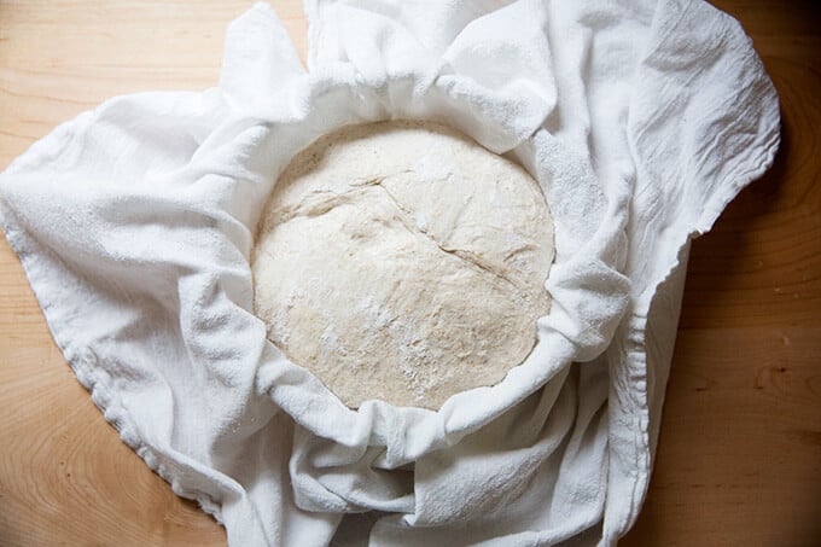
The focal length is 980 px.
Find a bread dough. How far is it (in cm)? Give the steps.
Pixel: (403, 262)
Edges: (254, 252), (546, 272)
Span in pixels = sqrt((546 - 254)^2 + (272 - 252)^2) = 293 px
Real span ≈ 19.5 cm
Depth = focal length * real span / span in pixels = 980 * 19.5 / 293 = 65.2 cm
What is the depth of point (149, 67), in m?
0.748
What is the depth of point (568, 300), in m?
0.640
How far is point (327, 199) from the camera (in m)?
0.666
